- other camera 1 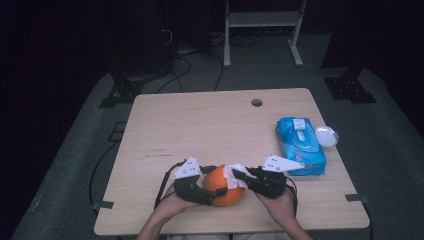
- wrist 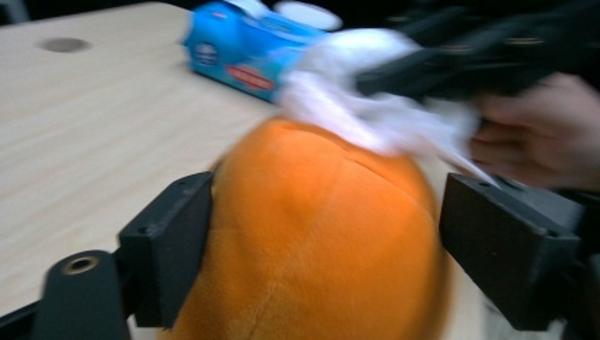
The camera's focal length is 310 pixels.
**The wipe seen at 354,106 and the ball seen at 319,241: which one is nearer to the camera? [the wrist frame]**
ball

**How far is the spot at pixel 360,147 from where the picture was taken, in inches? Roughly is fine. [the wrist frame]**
4

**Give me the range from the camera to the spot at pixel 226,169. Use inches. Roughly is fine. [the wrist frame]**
4

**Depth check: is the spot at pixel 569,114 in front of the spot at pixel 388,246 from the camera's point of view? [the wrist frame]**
no

